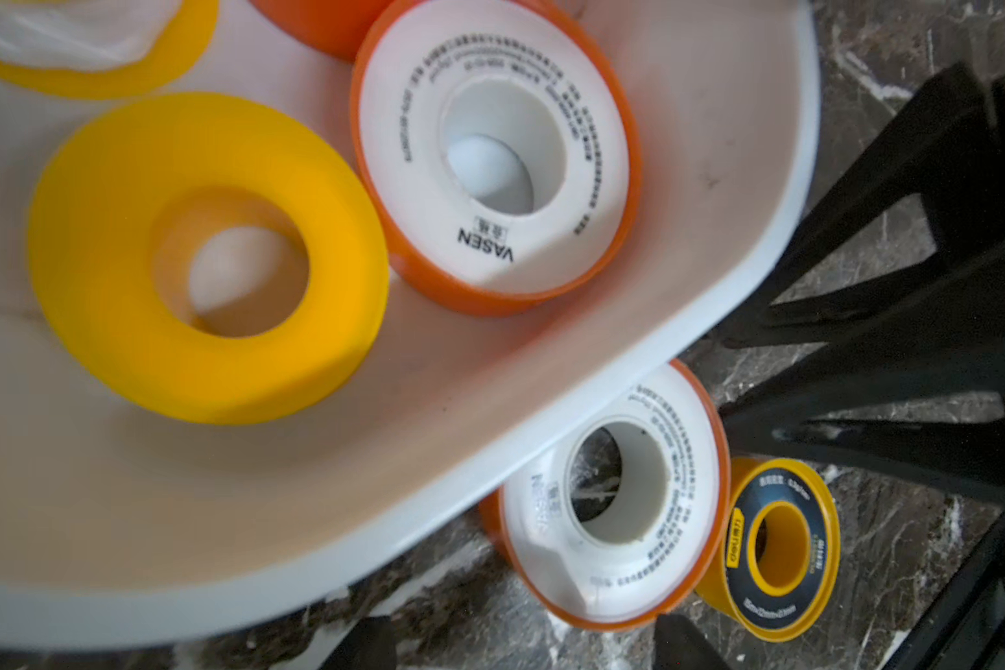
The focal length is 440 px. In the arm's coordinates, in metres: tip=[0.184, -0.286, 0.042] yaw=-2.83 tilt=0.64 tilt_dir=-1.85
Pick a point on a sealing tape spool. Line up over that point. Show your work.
Sealing tape spool: at (467, 69)
Spot straight below the gripper: (476, 579)
Gap right in the picture ≈ -0.010 m
Gap up in the picture ≈ 0.121 m
Picture right, in the arm's axes = (cos(yaw), sin(yaw)) = (cos(-2.83), sin(-2.83)) = (-0.952, -0.307)
Picture up, in the arm's axes = (-sin(yaw), cos(yaw)) = (0.307, -0.952)
Move = gap right × picture right + gap up × picture up = -0.010 × (-0.952, -0.307) + 0.121 × (0.307, -0.952) = (0.047, -0.112) m
Goal = tip + move = (0.184, -0.286) + (0.047, -0.112) = (0.231, -0.398) m
Length of the move = √(0.047² + (-0.112)²) = 0.121 m
Lined up to begin with (within 0.02 m)? 0.121 ≥ 0.02, so no
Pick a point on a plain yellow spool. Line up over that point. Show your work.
Plain yellow spool: at (186, 166)
Spot straight below the gripper: (476, 579)
Gap right in the picture ≈ -0.064 m
Gap up in the picture ≈ 0.088 m
Picture right, in the arm's axes = (cos(yaw), sin(yaw)) = (cos(-2.83), sin(-2.83)) = (-0.952, -0.307)
Picture up, in the arm's axes = (-sin(yaw), cos(yaw)) = (0.307, -0.952)
Move = gap right × picture right + gap up × picture up = -0.064 × (-0.952, -0.307) + 0.088 × (0.307, -0.952) = (0.088, -0.064) m
Goal = tip + move = (0.184, -0.286) + (0.088, -0.064) = (0.272, -0.350) m
Length of the move = √(0.088² + (-0.064)²) = 0.109 m
Lined up to begin with (within 0.02 m)? 0.109 ≥ 0.02, so no
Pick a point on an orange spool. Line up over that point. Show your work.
Orange spool: at (333, 28)
Spot straight below the gripper: (476, 579)
Gap right in the picture ≈ -0.040 m
Gap up in the picture ≈ 0.131 m
Picture right, in the arm's axes = (cos(yaw), sin(yaw)) = (cos(-2.83), sin(-2.83)) = (-0.952, -0.307)
Picture up, in the arm's axes = (-sin(yaw), cos(yaw)) = (0.307, -0.952)
Move = gap right × picture right + gap up × picture up = -0.040 × (-0.952, -0.307) + 0.131 × (0.307, -0.952) = (0.078, -0.112) m
Goal = tip + move = (0.184, -0.286) + (0.078, -0.112) = (0.262, -0.398) m
Length of the move = √(0.078² + (-0.112)²) = 0.136 m
Lined up to begin with (within 0.02 m)? 0.136 ≥ 0.02, so no
